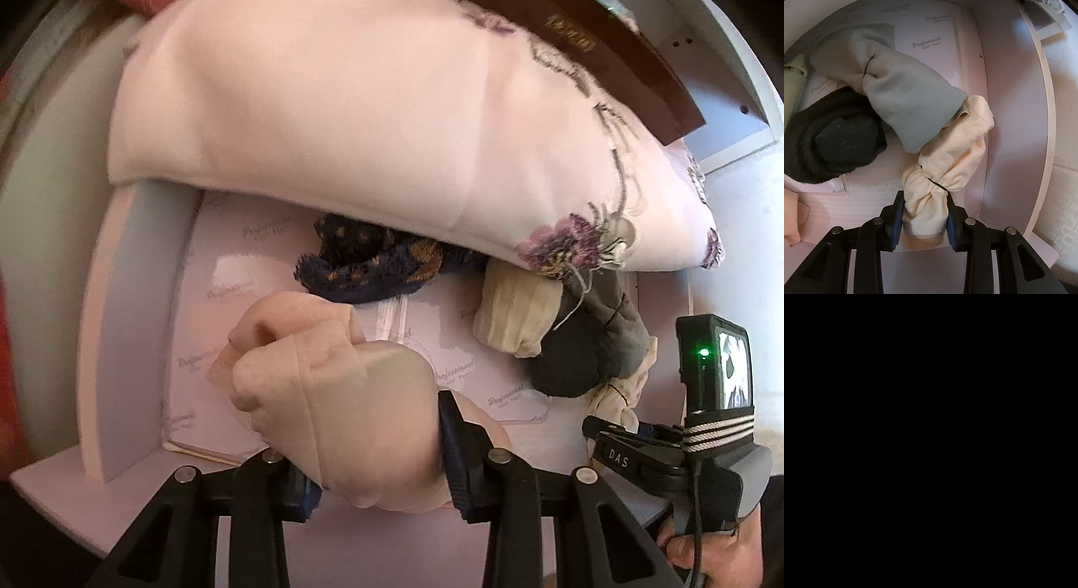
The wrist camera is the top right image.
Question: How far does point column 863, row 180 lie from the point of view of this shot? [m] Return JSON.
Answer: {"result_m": 0.129}

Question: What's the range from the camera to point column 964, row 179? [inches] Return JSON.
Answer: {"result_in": 4.5}

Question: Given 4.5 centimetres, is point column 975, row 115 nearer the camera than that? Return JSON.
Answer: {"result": false}

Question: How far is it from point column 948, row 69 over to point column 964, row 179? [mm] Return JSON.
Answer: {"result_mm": 110}

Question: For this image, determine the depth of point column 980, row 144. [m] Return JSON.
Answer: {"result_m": 0.112}

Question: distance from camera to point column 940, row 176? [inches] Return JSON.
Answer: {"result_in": 4.3}

